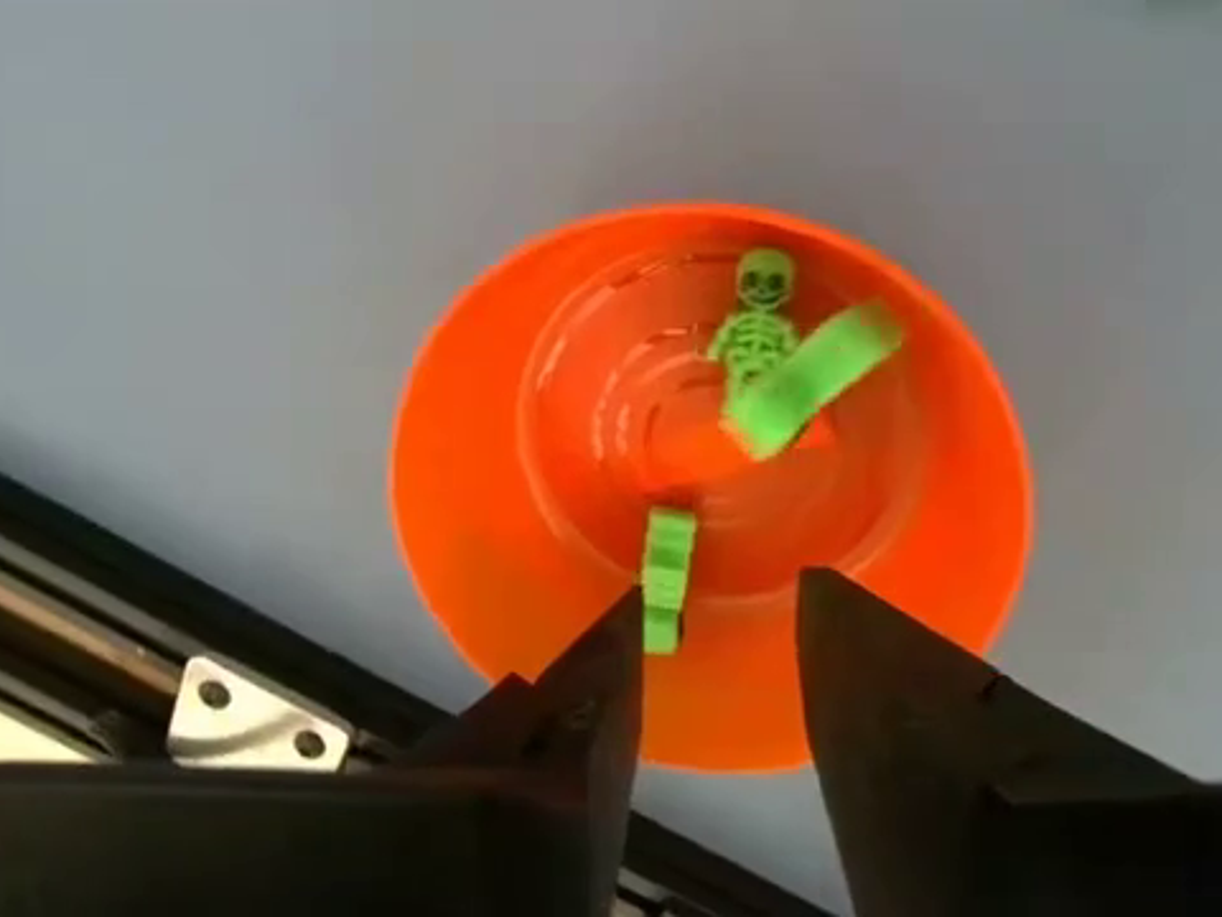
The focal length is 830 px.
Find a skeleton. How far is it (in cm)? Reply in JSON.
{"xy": [754, 342], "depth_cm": 16.7}
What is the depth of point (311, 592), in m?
0.244
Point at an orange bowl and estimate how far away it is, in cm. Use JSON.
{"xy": [561, 373], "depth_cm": 19.2}
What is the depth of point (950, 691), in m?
0.071
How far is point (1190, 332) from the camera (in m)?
0.170
